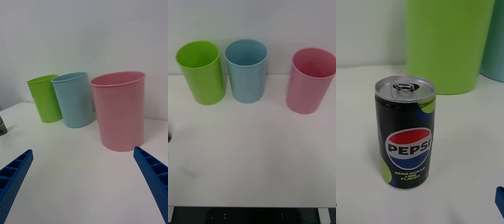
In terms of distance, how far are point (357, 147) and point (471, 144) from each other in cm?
14.7

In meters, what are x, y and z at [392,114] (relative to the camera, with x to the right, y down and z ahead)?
(-0.022, 0.002, 0.171)

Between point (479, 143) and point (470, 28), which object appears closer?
point (479, 143)

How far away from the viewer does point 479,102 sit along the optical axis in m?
0.39

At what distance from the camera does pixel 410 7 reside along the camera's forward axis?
36.4 cm

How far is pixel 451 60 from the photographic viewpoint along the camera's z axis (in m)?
0.37

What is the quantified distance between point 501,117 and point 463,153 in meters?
0.12

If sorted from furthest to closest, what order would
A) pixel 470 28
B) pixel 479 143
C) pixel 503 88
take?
pixel 503 88, pixel 470 28, pixel 479 143

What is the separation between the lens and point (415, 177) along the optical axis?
208 millimetres

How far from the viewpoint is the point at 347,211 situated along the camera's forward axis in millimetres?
187

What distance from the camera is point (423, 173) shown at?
0.704ft

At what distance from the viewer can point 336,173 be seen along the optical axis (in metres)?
0.23

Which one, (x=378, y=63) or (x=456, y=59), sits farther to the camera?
(x=378, y=63)

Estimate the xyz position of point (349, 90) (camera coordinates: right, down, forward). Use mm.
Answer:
(-135, -41, 413)

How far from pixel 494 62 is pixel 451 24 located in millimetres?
165

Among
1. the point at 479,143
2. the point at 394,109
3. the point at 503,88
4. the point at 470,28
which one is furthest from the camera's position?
the point at 503,88

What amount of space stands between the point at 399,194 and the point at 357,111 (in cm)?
18.3

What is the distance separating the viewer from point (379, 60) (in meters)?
0.53

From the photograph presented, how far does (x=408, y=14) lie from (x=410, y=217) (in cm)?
32.2

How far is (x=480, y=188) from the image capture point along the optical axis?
0.21 meters

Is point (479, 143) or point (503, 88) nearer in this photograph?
point (479, 143)

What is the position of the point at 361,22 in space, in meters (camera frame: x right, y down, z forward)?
(-0.125, -0.192, 0.481)

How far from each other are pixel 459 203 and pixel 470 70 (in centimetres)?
26.2
